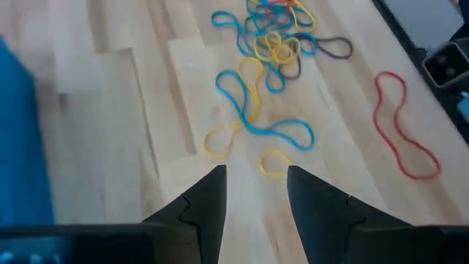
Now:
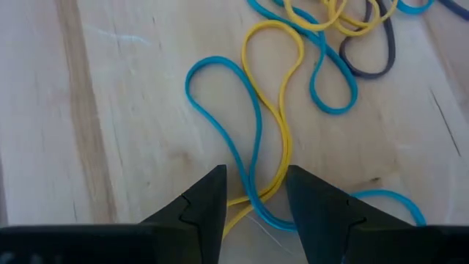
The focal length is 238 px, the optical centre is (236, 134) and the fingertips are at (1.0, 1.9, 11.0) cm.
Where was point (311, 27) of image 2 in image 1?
[265, 59]
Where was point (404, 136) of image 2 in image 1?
[305, 102]
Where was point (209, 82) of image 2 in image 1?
[225, 80]
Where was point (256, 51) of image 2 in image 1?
[243, 69]
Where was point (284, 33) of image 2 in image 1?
[255, 62]
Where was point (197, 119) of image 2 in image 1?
[221, 95]
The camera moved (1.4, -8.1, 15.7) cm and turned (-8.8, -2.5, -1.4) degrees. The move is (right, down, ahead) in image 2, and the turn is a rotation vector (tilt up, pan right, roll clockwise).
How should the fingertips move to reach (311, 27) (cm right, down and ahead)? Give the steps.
In image 1: (265, 59)
Lens distortion: small
Corrected for the turn = (265, 59) rotated by (8.8, 2.5, 1.4) degrees = (280, 17)
Parallax in x = 280 − 311 = -31 px
Pixels from centre = 280 − 236 = 44 px
Depth = (focal length × move right − pixels from centre × move ahead) / parallax = (238 × 1.4 − 44 × 15.7) / (-31) = (333.2 − 690.8) / (-31) = -357.6 / (-31) = 11.5 cm
Right of the camera = (x − centre x) × depth / focal length = (311 − 236) × 11.5 / 238 = 3.6 cm
Down from the camera = (y − centre y) × depth / focal length = (27 − 134) × 11.5 / 238 = -5.2 cm
Offset = (right, down, depth) − fingertips = (3.6, -5.2, 11.5) − (1.0, 1.9, 11.0) = (2.6, -7.1, 0.5) cm
Is that point where the fingertips would close? no
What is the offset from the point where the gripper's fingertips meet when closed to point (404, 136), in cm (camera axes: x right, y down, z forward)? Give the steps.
In image 1: (305, 102)
Lens distortion: small
Corrected for the turn = (305, 102) rotated by (8.8, 2.5, 1.4) degrees = (320, 65)
Parallax in x = 320 − 404 = -84 px
Pixels from centre = 320 − 236 = 84 px
Depth = (focal length × move right − pixels from centre × move ahead) / parallax = (238 × 1.4 − 84 × 15.7) / (-84) = (333.2 − 1318.8) / (-84) = -985.6 / (-84) = 11.7 cm
Right of the camera = (x − centre x) × depth / focal length = (404 − 236) × 11.7 / 238 = 8.3 cm
Down from the camera = (y − centre y) × depth / focal length = (136 − 134) × 11.7 / 238 = 0.1 cm
Offset = (right, down, depth) − fingertips = (8.3, 0.1, 11.7) − (1.0, 1.9, 11.0) = (7.3, -1.8, 0.7) cm
Is that point where the fingertips would close? no
